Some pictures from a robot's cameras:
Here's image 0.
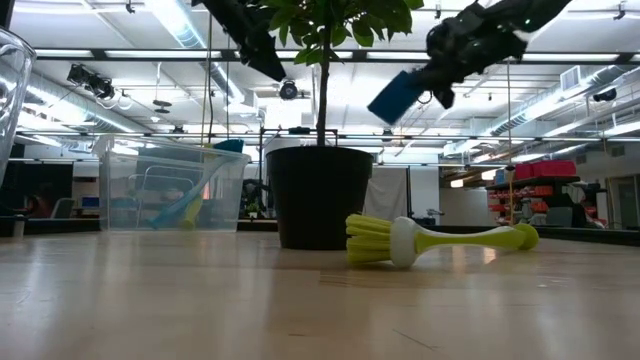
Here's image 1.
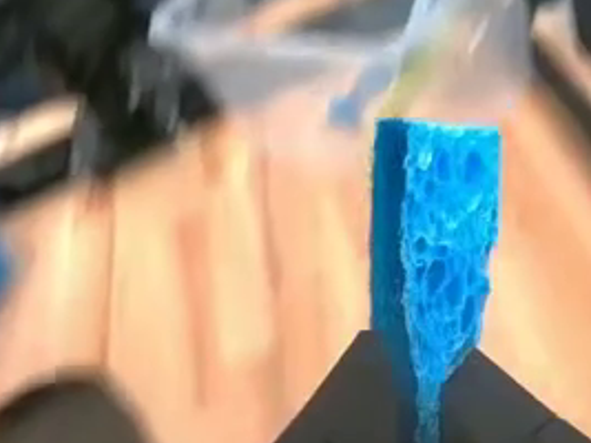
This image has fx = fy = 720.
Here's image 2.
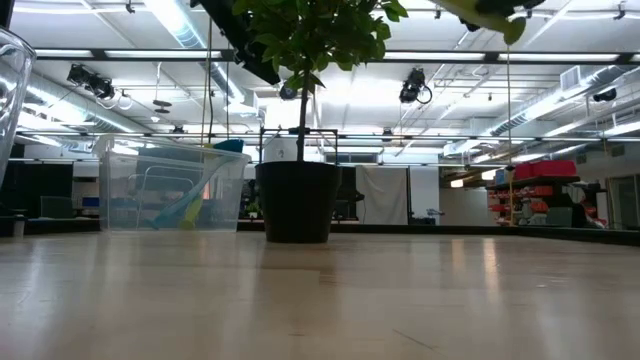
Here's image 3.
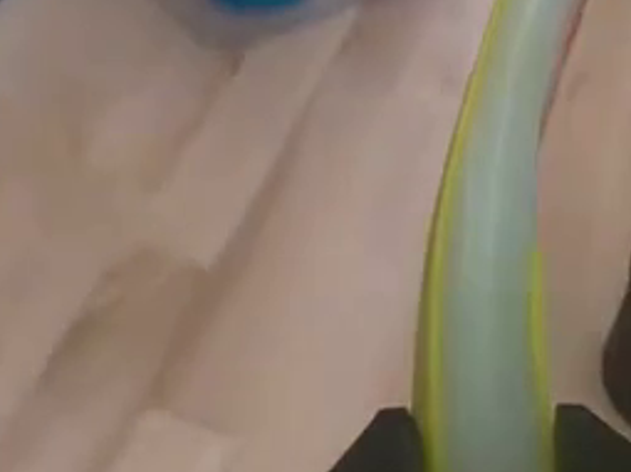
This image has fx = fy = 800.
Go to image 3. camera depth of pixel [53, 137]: 45.6 centimetres
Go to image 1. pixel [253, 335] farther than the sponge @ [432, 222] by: 41.6 centimetres
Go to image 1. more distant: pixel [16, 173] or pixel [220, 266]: pixel [16, 173]
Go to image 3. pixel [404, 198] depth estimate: 44.9 centimetres
